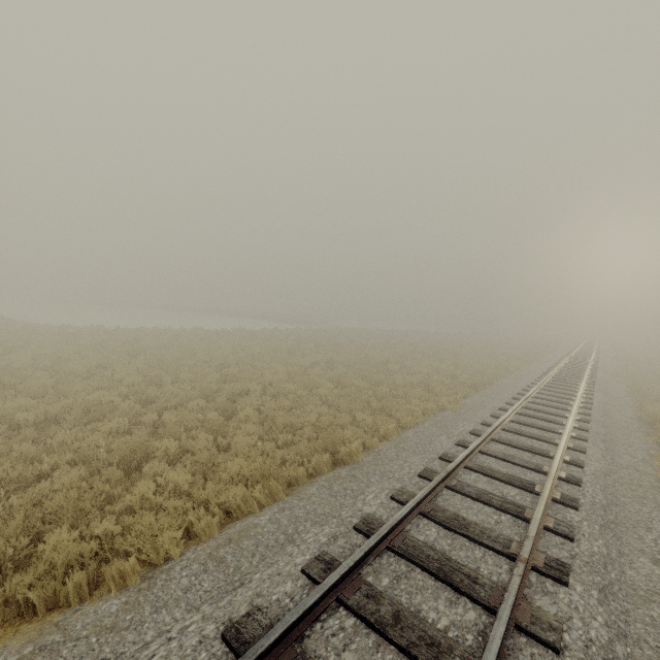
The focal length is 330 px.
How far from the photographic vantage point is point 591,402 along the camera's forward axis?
43.8ft

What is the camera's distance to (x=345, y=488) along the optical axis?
6.14m

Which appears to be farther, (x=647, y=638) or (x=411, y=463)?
(x=411, y=463)

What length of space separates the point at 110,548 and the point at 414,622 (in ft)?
14.7

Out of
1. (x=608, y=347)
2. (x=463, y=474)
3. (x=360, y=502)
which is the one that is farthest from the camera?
(x=608, y=347)

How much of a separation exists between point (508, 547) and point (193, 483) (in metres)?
5.65

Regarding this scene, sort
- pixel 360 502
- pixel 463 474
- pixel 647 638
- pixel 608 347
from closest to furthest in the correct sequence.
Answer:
pixel 647 638
pixel 360 502
pixel 463 474
pixel 608 347

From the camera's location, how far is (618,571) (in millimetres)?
4578

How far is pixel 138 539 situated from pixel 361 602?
2.94m

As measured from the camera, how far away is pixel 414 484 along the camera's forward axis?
6188mm

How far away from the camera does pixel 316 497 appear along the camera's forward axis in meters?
5.78

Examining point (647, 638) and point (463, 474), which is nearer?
point (647, 638)

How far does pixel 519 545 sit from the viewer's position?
15.3ft

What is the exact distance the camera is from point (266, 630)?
319 cm

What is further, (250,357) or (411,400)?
(250,357)

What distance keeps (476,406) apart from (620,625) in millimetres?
8700

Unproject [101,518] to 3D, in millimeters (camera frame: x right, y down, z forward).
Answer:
(-3883, 3199, 5609)

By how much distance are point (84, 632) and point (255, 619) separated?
1672 millimetres

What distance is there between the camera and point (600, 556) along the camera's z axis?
4730 mm

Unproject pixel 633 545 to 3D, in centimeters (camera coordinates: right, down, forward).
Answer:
(479, 339, 521)

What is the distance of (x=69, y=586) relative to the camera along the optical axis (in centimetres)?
388

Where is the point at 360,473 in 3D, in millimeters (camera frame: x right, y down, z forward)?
(618, 2922, 6703)
